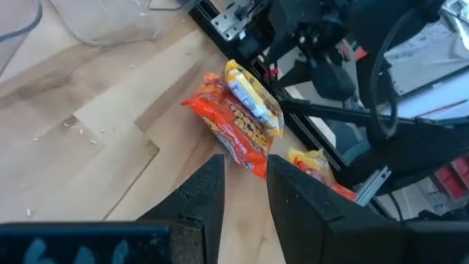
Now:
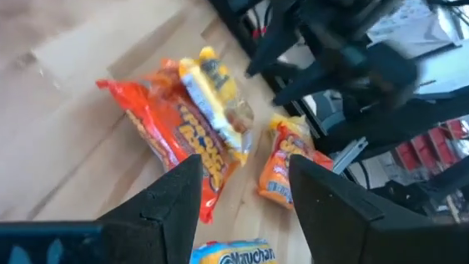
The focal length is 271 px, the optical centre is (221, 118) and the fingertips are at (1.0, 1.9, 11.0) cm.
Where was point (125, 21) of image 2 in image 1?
[149, 78]
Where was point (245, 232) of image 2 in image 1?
out of view
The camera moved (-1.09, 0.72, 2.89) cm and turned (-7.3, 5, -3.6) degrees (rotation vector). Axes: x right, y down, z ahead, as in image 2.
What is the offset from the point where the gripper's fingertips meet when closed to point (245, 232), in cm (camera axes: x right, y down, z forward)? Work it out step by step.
In image 1: out of view, so can't triangulate
Depth ≈ 32.7 cm
Right of the camera = (x − centre x) × depth ÷ focal length = (245 − 221) × 32.7 ÷ 271 = 2.9 cm
Down from the camera = (y − centre y) × depth ÷ focal length = (232 − 118) × 32.7 ÷ 271 = 13.8 cm
From the fingertips = (right, down, depth) − fingertips = (2.9, 13.8, 32.7) − (1.0, 1.9, 11.0) = (1.9, 11.9, 21.7) cm
Between the fingers? no
